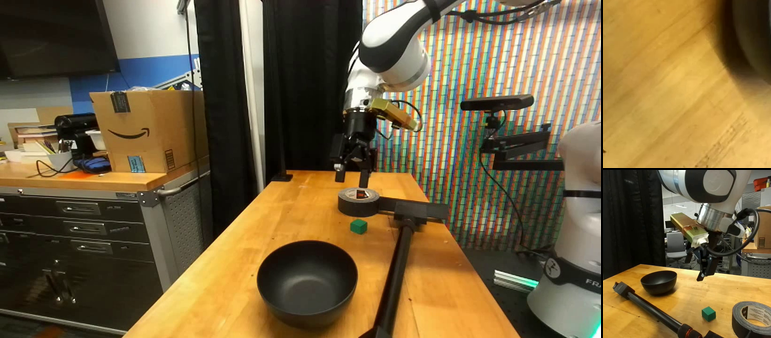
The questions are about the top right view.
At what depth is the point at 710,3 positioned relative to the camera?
0.35m

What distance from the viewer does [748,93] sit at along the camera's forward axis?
15.07 inches

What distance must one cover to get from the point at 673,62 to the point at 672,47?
0.48 inches

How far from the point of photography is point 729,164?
381 mm

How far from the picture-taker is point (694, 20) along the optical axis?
0.34 meters

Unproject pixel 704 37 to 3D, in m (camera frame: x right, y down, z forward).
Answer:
(0.014, -0.039, 0.348)

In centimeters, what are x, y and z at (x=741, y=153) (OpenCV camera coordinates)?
(4.9, 6.4, 38.8)

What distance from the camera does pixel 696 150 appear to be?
1.176ft

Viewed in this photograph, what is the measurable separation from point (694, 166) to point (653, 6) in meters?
0.14

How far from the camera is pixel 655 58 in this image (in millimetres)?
323

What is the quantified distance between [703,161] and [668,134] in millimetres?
47

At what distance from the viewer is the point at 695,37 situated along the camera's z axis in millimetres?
343

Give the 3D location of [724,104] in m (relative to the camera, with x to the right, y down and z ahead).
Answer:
(0.032, 0.018, 0.369)

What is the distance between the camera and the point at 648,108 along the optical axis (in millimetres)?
325

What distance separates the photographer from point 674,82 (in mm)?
336
